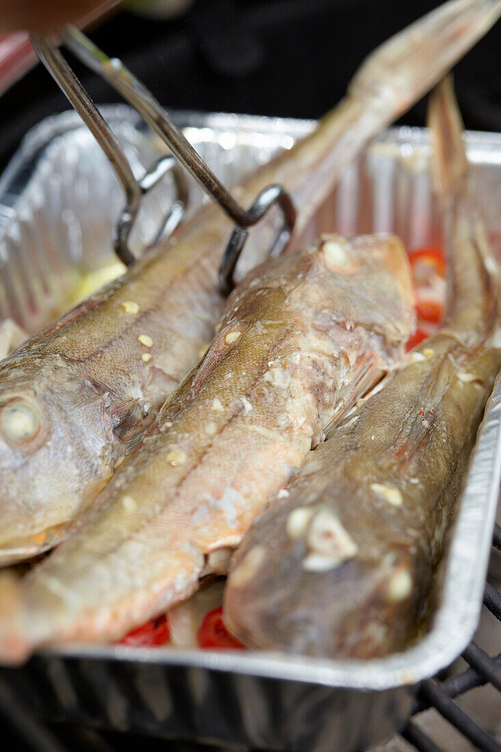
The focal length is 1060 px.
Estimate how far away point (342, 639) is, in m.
0.28
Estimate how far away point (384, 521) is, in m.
0.30
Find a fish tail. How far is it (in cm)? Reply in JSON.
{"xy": [462, 225], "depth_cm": 45.0}
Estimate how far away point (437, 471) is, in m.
0.33
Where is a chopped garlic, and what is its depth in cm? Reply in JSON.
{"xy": [330, 538], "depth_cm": 29.4}
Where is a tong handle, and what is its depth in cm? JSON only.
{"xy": [186, 154], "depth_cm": 35.8}
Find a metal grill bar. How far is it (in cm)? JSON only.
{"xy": [465, 681], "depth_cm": 32.3}
